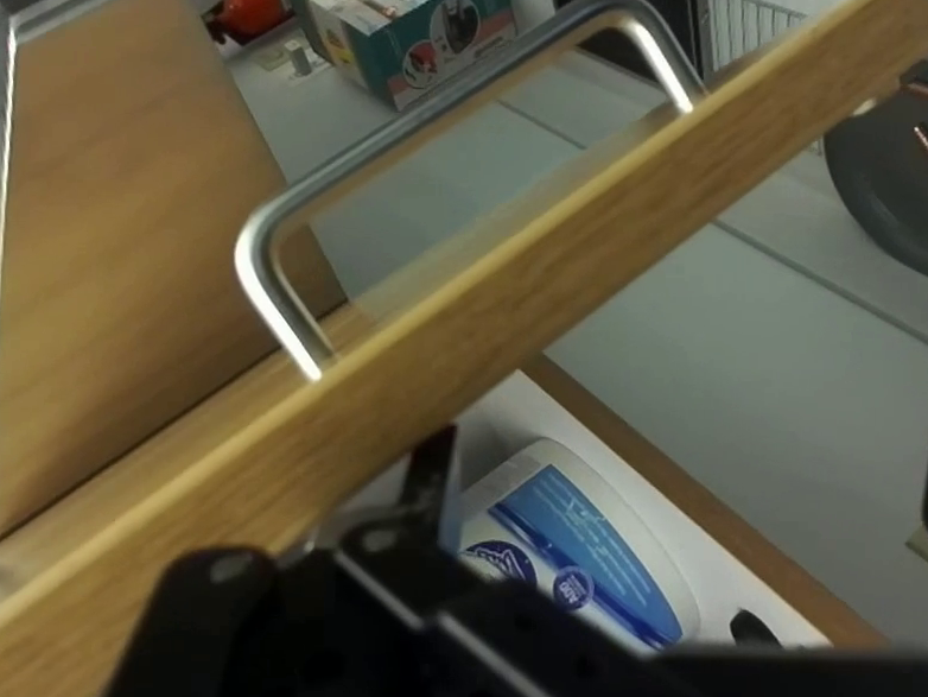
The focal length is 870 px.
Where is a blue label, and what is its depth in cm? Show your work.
Location: (547, 514)
Endpoints: (518, 487), (680, 629)
Apparent size = sqrt((680 - 518)^2 + (629 - 487)^2) = 215 px
Real size: about 12.5 cm
Distance from the camera = focal length * real size / apparent size = 870 * 12.5 / 215 = 50.6 cm
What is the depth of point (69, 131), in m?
0.421
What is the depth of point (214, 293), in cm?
50.9
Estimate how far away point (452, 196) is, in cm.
121.9
